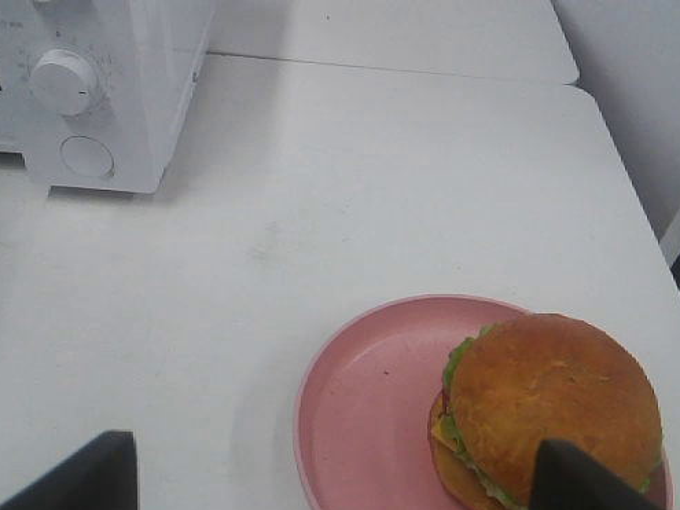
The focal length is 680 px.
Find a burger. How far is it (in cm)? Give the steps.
Position in the image: (548, 413)
Edges: (433, 459), (647, 378)
Apparent size = √((647 − 433)² + (459 − 378)²) = 229 px
Physical size ≈ 11.1 cm
Distance = focal length × physical size ÷ apparent size = 680 × 11.1 ÷ 229 = 33.0 cm
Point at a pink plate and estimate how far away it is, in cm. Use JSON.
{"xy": [356, 452], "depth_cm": 38.6}
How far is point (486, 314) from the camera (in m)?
0.447
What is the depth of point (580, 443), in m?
0.300
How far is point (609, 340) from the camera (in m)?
0.340
